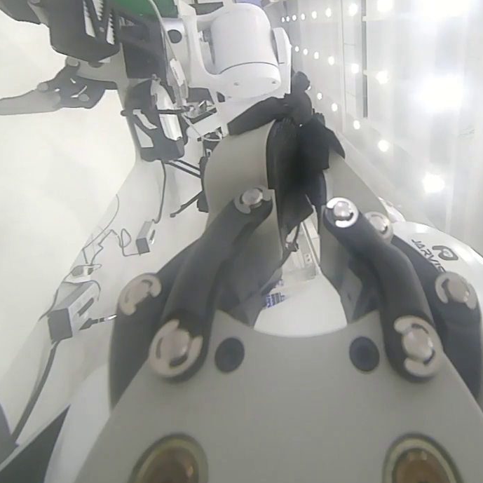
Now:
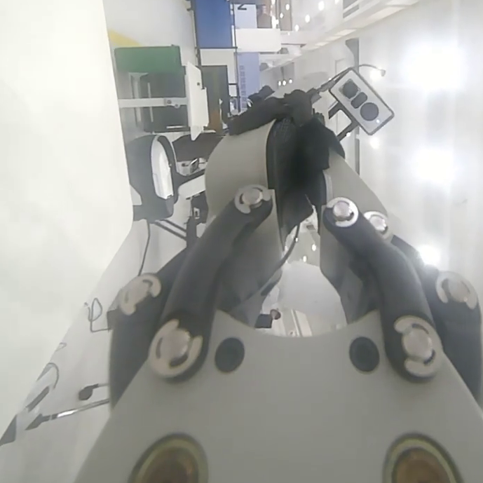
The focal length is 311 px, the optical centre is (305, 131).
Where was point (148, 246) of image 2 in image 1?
[166, 184]
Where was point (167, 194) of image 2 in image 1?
[176, 136]
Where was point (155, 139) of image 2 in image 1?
[157, 83]
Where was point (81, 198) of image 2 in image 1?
[78, 133]
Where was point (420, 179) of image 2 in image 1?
[427, 111]
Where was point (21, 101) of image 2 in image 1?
out of view
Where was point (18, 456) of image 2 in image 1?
[79, 347]
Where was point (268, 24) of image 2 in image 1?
out of view
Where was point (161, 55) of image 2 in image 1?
out of view
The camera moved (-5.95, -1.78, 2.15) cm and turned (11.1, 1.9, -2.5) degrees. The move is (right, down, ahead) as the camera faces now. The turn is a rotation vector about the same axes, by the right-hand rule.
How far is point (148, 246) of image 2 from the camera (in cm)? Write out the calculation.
Same point in image 1: (166, 184)
Lens distortion: small
Corrected for the turn = (166, 184) rotated by (-11.1, -1.9, 2.5) degrees = (142, 243)
Parallax in x = 142 - 148 = -6 px, too small to triangulate
Estimated depth: about 287.9 cm
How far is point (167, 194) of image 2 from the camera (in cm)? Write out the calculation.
Same point in image 1: (176, 136)
Lens distortion: small
Corrected for the turn = (176, 136) rotated by (-11.1, -1.9, 2.5) degrees = (159, 192)
Parallax in x = 159 - 167 = -8 px, too small to triangulate
Estimated depth: about 242.6 cm
